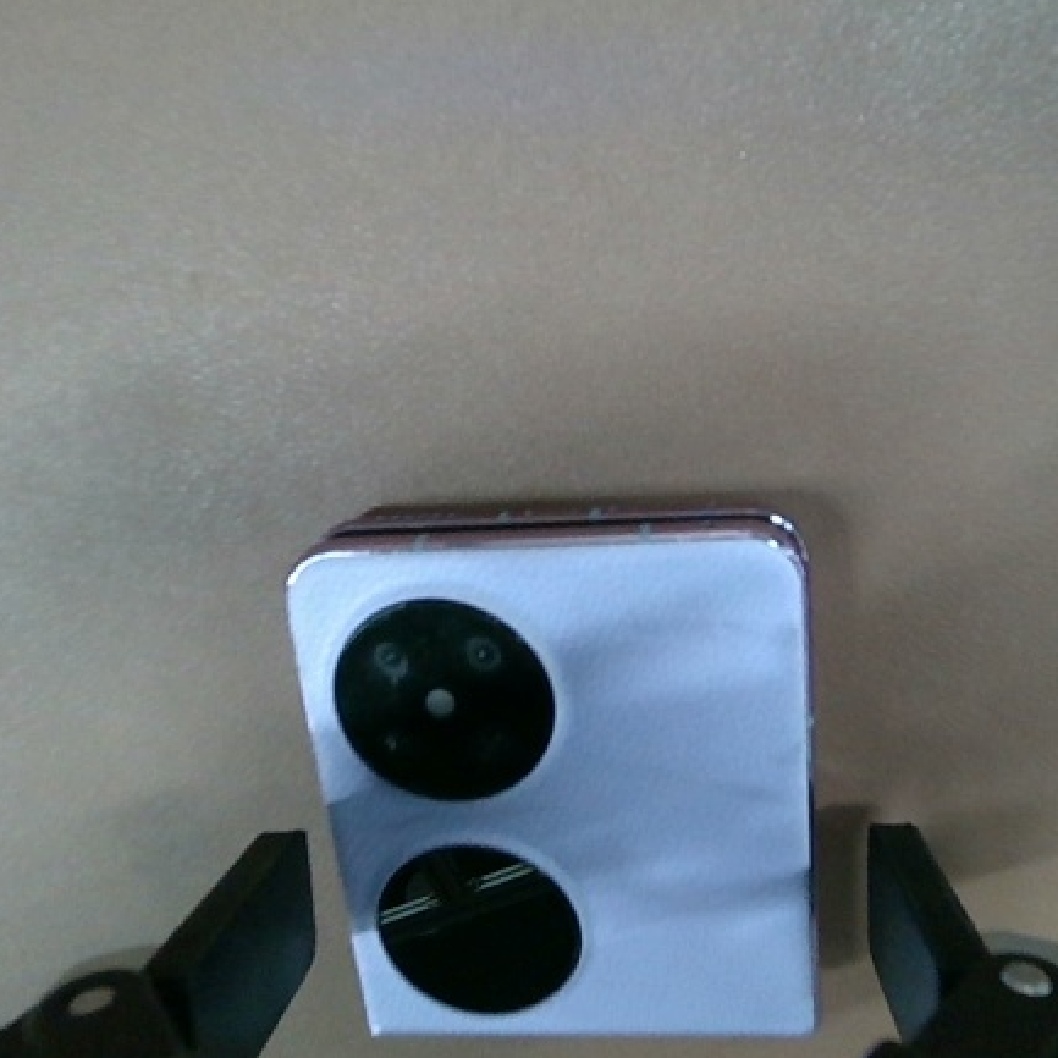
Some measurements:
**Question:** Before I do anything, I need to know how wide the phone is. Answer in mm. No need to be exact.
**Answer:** About 70 mm.

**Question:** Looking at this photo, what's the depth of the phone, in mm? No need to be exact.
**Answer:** About 130 mm.

